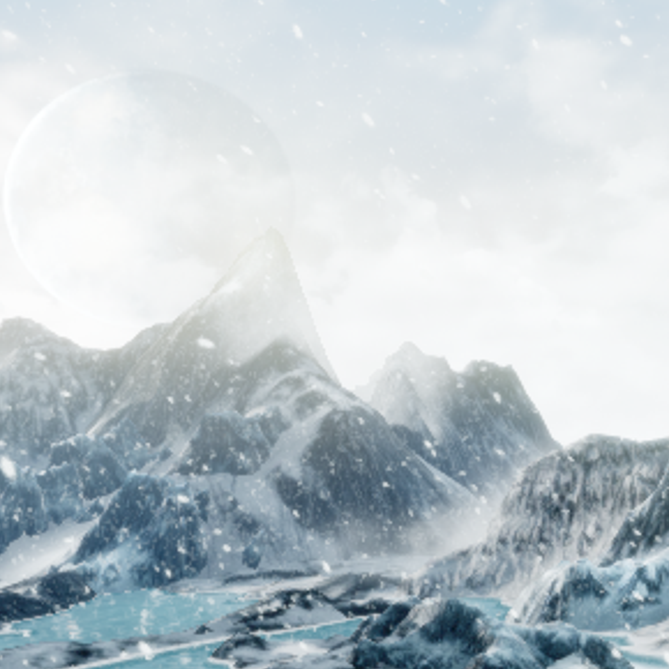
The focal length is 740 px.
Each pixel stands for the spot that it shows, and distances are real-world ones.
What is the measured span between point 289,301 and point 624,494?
55.2m

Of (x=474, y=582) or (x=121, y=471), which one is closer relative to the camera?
(x=474, y=582)

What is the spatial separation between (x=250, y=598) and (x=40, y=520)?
27049 mm

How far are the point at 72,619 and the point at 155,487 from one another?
16.1 metres

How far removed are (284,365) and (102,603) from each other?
106 feet

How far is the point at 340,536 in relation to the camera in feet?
153

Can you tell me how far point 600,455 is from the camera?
27822 mm

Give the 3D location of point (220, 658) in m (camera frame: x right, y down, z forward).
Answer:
(-2.42, 6.89, 16.89)

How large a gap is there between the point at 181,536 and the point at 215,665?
26.9m

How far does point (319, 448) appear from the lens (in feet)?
171

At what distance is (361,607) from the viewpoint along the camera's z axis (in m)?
22.9

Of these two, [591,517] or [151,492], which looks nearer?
[591,517]

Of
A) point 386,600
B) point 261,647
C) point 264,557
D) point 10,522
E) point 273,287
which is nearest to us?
point 261,647

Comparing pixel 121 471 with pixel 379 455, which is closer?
pixel 379 455

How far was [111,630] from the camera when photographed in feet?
84.7

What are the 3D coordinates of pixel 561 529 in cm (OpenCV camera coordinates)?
(805, 679, 2674)

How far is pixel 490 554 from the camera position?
27511 millimetres

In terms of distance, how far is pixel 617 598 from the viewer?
18219mm

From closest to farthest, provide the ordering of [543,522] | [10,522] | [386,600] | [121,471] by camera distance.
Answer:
[386,600], [543,522], [10,522], [121,471]

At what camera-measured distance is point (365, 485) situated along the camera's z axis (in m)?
49.7

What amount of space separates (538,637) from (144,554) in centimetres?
3129

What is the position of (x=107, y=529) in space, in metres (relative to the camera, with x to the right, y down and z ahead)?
(-12.54, 10.66, 42.96)

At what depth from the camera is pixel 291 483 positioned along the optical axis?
49.5m
